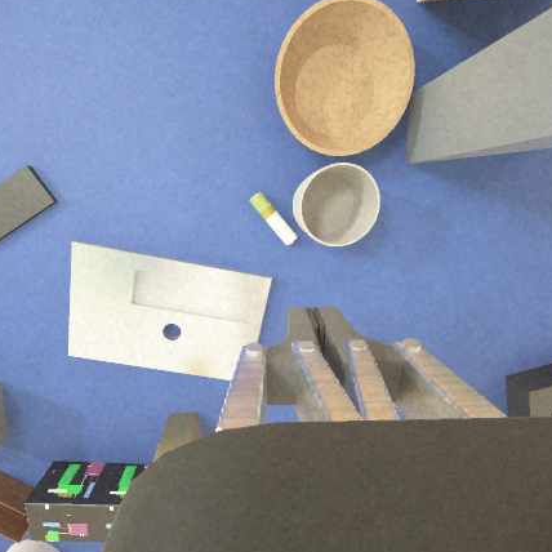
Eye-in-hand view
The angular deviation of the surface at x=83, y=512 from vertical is 89 degrees.
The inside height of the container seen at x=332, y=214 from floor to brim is 3.6cm.
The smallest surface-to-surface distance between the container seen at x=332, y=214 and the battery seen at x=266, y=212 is 0.6cm.
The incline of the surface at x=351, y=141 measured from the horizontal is 57 degrees.
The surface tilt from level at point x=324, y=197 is 0 degrees.
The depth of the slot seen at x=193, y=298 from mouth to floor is 0.5cm.
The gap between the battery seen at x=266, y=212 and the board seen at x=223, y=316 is 2.7cm.
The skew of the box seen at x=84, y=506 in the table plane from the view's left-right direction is 6 degrees.
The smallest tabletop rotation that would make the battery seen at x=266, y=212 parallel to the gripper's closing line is 51 degrees.
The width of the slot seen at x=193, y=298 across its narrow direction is 2.8cm.
